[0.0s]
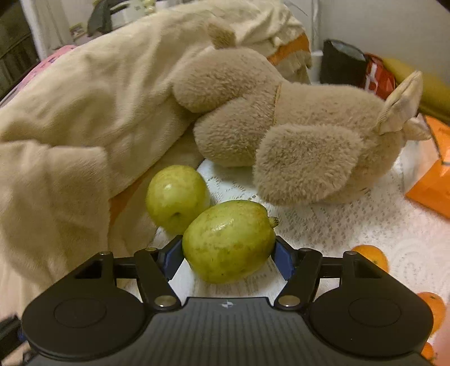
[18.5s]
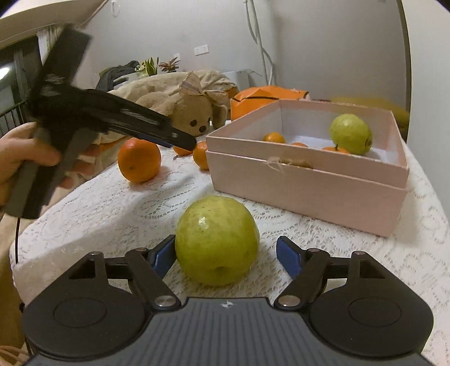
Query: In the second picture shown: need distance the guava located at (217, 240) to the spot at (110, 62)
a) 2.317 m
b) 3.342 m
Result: b
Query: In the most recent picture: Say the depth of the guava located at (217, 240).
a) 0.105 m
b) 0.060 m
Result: a
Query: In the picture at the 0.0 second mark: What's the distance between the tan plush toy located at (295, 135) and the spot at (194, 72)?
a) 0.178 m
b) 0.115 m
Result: b
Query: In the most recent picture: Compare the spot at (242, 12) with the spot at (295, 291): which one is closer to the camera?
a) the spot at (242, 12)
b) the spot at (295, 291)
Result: b
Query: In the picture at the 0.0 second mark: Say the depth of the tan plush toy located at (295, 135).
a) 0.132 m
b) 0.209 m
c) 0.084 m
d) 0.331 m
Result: a
